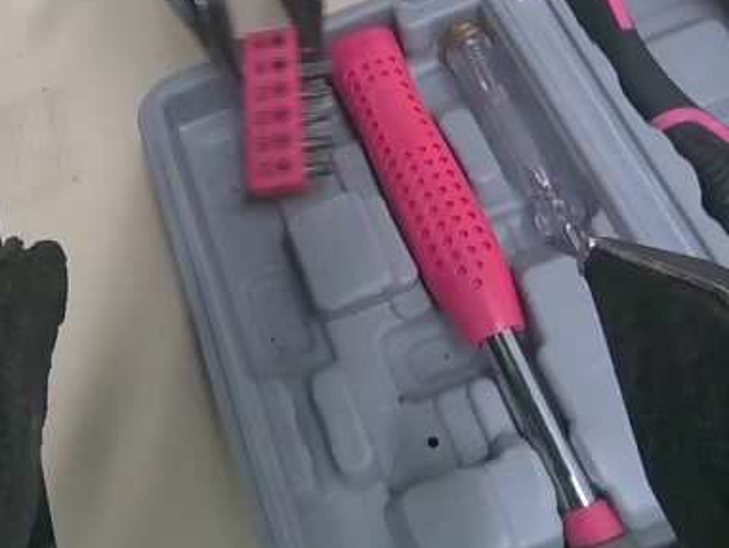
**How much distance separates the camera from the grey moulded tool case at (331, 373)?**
19.4 centimeters

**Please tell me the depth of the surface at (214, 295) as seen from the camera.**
19.9 centimeters

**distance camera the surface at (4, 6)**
26.2 centimeters

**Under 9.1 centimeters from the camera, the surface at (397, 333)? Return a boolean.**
False

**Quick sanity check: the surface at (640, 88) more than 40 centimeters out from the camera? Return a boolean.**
False

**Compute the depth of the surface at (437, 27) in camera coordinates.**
22.7 centimeters

